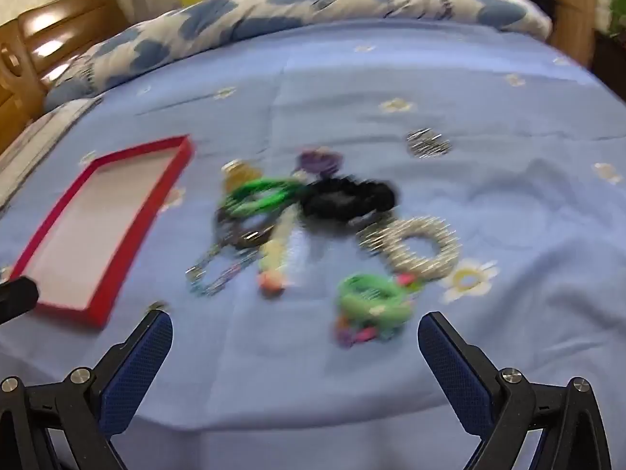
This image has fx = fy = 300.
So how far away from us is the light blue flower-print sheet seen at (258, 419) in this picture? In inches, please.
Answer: About 5.9 inches from the camera.
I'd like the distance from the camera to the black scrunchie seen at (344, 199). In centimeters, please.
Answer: 26.4 centimeters.
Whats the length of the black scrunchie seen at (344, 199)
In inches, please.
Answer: That's around 3.5 inches.
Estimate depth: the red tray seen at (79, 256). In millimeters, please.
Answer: That's 277 millimeters.
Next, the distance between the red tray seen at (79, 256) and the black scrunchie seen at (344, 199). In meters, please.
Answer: Looks like 0.299 meters.
